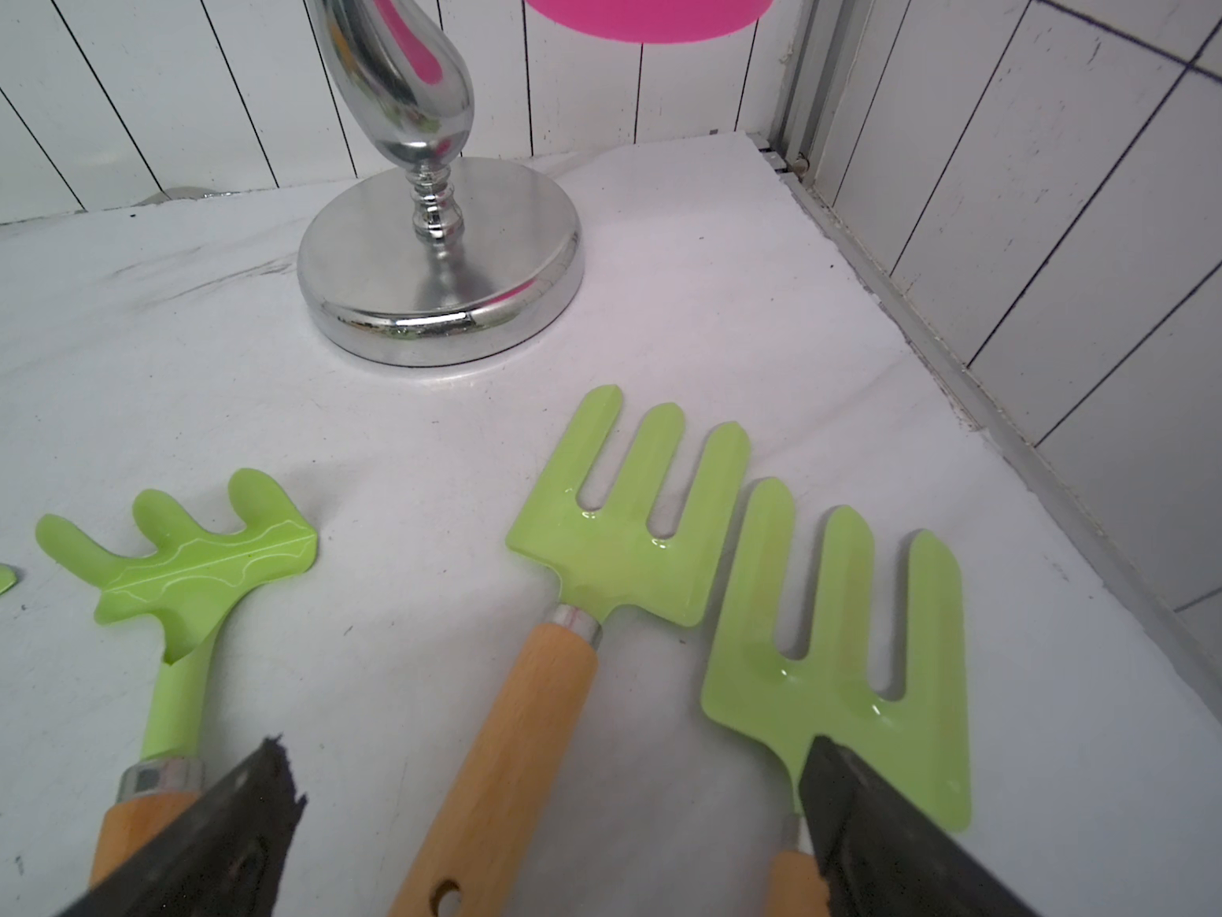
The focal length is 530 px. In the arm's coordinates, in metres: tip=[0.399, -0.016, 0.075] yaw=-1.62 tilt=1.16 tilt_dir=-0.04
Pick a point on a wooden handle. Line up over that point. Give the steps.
Wooden handle: at (477, 841)
Spot straight below the gripper: (564, 831)
Offset right in the picture ~ -0.020 m
Offset up in the picture ~ -0.006 m
Picture right, in the arm's axes = (cos(yaw), sin(yaw)) = (cos(-1.62), sin(-1.62)) = (-0.049, -0.999)
Picture up, in the arm's axes = (-sin(yaw), cos(yaw)) = (0.999, -0.049)
Move = offset right * picture right + offset up * picture up = -0.020 * (-0.049, -0.999) + (-0.006) * (0.999, -0.049) = (-0.005, 0.020) m
Target = tip + move = (0.399, -0.016) + (-0.005, 0.020) = (0.394, 0.004) m
Length of the move = sqrt((-0.005)**2 + 0.020**2) = 0.021 m
Lined up before the move (within 0.02 m)? 0.021 >= 0.02, so no
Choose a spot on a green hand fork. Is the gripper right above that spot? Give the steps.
Green hand fork: at (613, 565)
Spot straight below the gripper: (564, 831)
Offset right in the picture ~ 0.017 m
Offset up in the picture ~ 0.070 m
Picture right, in the arm's axes = (cos(yaw), sin(yaw)) = (cos(-1.62), sin(-1.62)) = (-0.049, -0.999)
Picture up, in the arm's axes = (-sin(yaw), cos(yaw)) = (0.999, -0.049)
Move = offset right * picture right + offset up * picture up = 0.017 * (-0.049, -0.999) + 0.070 * (0.999, -0.049) = (0.069, -0.020) m
Target = tip + move = (0.399, -0.016) + (0.069, -0.020) = (0.468, -0.036) m
Length of the move = sqrt(0.069**2 + (-0.020)**2) = 0.072 m
Lined up (within 0.02 m)? 0.072 >= 0.02, so no
